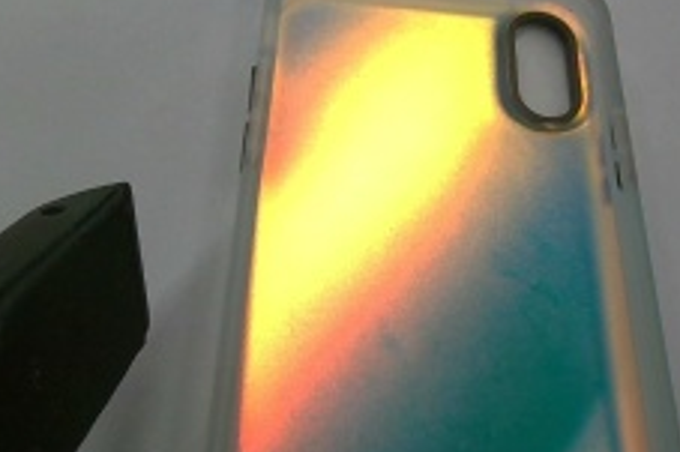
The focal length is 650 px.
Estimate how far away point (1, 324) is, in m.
0.060
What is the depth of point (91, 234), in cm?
7.5
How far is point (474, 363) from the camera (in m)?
0.114
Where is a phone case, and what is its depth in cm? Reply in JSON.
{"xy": [444, 423], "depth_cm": 10.8}
